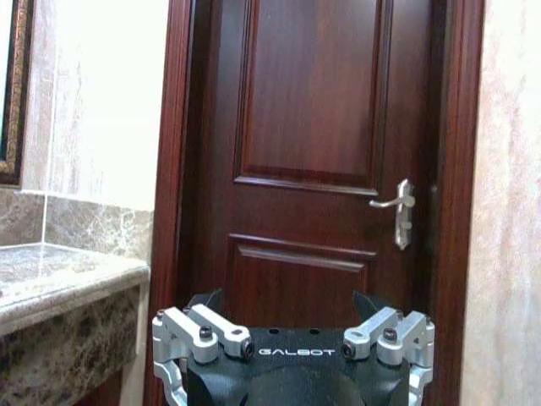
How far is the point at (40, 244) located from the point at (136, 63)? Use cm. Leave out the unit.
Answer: 48.6
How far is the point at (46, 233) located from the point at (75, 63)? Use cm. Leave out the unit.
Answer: 39.6
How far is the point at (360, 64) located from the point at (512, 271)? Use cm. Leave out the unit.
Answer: 54.7
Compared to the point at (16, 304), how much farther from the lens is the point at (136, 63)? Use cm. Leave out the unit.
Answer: 37.4
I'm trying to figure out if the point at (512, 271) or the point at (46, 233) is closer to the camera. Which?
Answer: point at (512, 271)
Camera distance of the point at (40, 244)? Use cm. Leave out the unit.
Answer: 80.3
